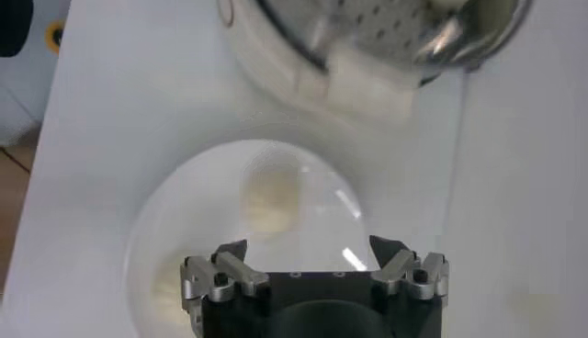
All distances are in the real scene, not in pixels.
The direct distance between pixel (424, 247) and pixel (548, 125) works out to 10 in.
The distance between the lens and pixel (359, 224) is 17 in.
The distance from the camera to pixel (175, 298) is 14 in.
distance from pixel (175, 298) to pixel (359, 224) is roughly 10 in
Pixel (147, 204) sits 14 in from the camera.
